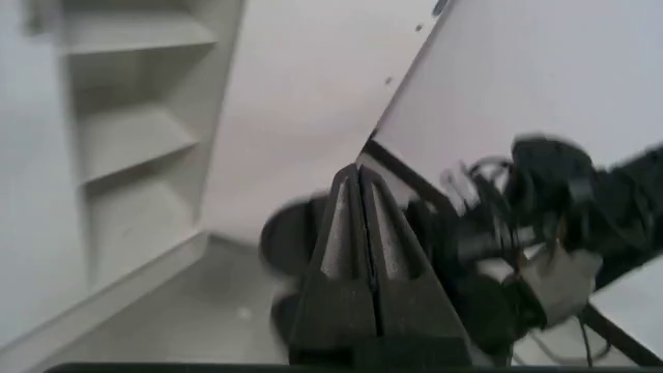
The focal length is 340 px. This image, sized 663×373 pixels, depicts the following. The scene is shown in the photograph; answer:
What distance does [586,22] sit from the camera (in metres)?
0.821

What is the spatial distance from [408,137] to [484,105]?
0.262m

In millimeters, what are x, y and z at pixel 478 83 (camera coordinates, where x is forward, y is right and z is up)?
(1063, 474, 340)

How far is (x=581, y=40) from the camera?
83.9 cm

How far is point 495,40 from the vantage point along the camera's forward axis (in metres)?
0.964

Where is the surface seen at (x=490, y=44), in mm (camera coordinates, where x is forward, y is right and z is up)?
(977, 473, 429)

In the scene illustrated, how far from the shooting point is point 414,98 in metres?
1.136

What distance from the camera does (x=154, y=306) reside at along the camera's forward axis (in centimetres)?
61.7

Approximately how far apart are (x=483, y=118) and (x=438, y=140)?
15.8cm

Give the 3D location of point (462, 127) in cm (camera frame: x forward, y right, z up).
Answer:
(114.8, 45.7, 21.5)

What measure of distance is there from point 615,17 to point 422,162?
2.066 feet

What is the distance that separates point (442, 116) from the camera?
1.150m

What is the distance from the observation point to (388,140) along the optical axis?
1.233 metres

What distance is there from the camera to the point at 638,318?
92.2 cm

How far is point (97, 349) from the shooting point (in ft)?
1.800
